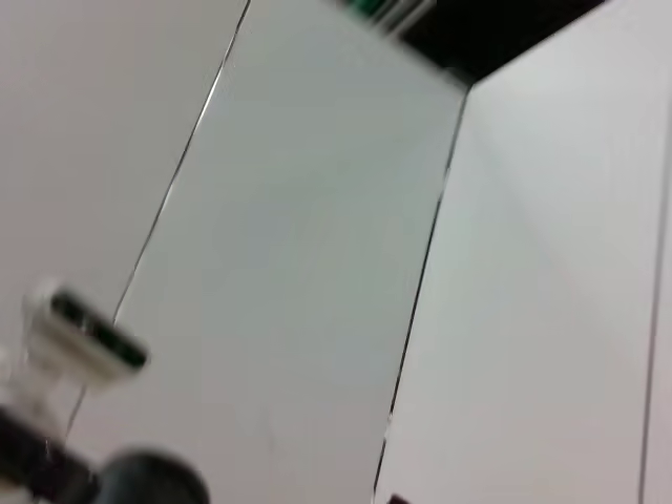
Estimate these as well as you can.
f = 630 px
Depth check: is the point at (x=649, y=286) in front of the point at (x=572, y=71) from the camera's point of view? True or false?
True
Say the depth of the point at (x=318, y=324). Measure in cm.
87.4 centimeters
Of the point at (x=500, y=315) and the point at (x=239, y=22), which has the smaller depth?
The point at (x=500, y=315)
Work out how far the point at (x=463, y=59) is from the camera's viewpoint. Measure in cm.
230.2 centimeters
Estimate, in the real 3D scene, the distance from the point at (x=500, y=315) to the point at (x=463, y=59). Measure in cm.
169.5 centimeters
Give me the range from the camera to the point at (x=226, y=470). Measure in cm.
76.4 centimeters
